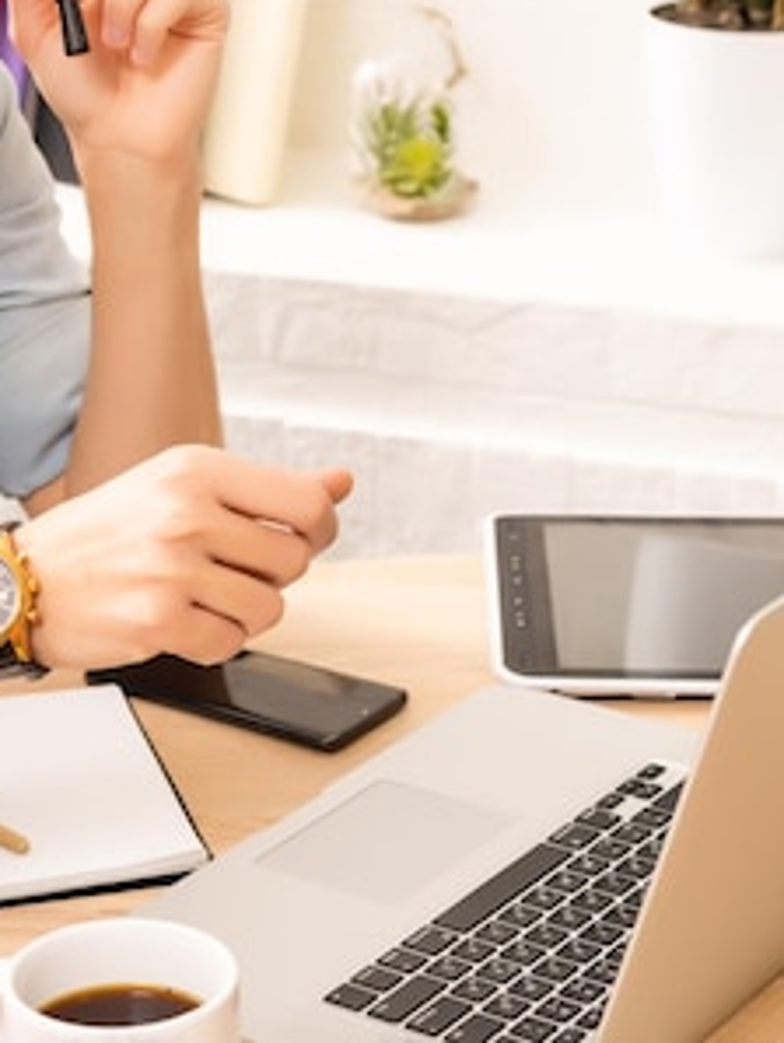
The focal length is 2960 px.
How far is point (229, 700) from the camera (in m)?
1.61
